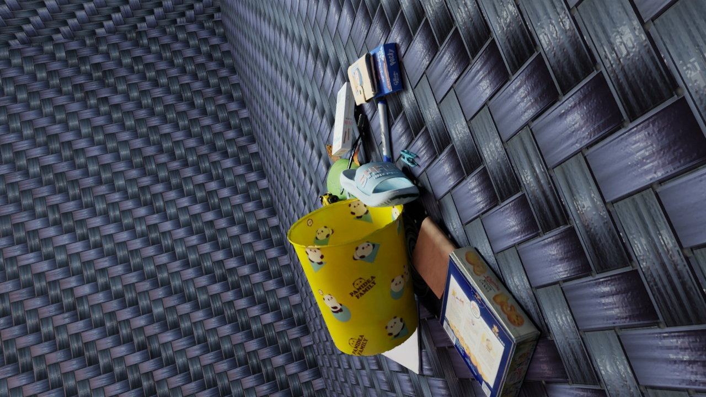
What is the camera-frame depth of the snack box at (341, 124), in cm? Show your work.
Opposite edges: (346, 82), (341, 156)
Physical size parallel to the image plane ~ 17.4 cm
Size in the image = sqrt((346 - 341)**2 + (156 - 82)**2) = 74 px
Focal length ~ 510 px
Depth = focal length * physical size / size in the image = 510 * 17.4 / 74 = 119.9 cm
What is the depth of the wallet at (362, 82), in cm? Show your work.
Opposite edges: (358, 58), (366, 103)
Physical size parallel to the image plane ~ 8.8 cm
Size in the image = sqrt((366 - 358)**2 + (103 - 58)**2) = 46 px
Depth = focal length * physical size / size in the image = 510 * 8.8 / 46 = 97.6 cm
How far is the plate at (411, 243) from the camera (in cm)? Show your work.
Opposite edges: (411, 216), (421, 296)
Physical size parallel to the image plane ~ 16.3 cm
Size in the image = sqrt((421 - 411)**2 + (296 - 216)**2) = 81 px
Depth = focal length * physical size / size in the image = 510 * 16.3 / 81 = 102.6 cm
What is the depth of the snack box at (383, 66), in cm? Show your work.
Opposite edges: (380, 45), (388, 94)
Physical size parallel to the image plane ~ 9.5 cm
Size in the image = sqrt((388 - 380)**2 + (94 - 45)**2) = 50 px
Depth = focal length * physical size / size in the image = 510 * 9.5 / 50 = 96.9 cm
